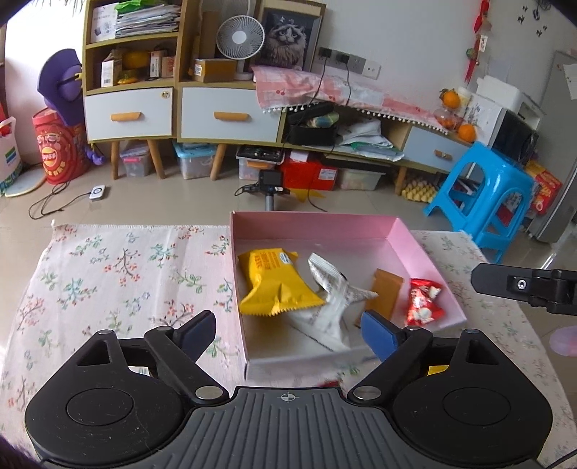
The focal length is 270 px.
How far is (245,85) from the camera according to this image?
0.80 meters

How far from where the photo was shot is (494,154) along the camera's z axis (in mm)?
811

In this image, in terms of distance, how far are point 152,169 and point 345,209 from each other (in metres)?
0.84

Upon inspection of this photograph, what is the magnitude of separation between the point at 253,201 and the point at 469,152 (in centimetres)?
96.8

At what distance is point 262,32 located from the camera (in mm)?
746

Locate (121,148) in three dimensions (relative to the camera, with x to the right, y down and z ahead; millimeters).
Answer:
(-696, -420, 901)

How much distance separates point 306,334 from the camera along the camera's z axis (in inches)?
9.85

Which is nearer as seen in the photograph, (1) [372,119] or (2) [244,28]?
(2) [244,28]

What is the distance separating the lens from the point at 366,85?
3.432 feet

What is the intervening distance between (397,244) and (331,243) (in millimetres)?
107

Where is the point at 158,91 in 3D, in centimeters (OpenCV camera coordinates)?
(-45.1, -54.4, 73.4)

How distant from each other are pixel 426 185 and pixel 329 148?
0.72 metres

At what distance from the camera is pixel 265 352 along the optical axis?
237 mm

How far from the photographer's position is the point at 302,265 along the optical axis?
33.9 cm

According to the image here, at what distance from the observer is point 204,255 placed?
0.33 m

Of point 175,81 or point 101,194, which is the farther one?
point 101,194

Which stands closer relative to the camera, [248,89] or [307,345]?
[307,345]
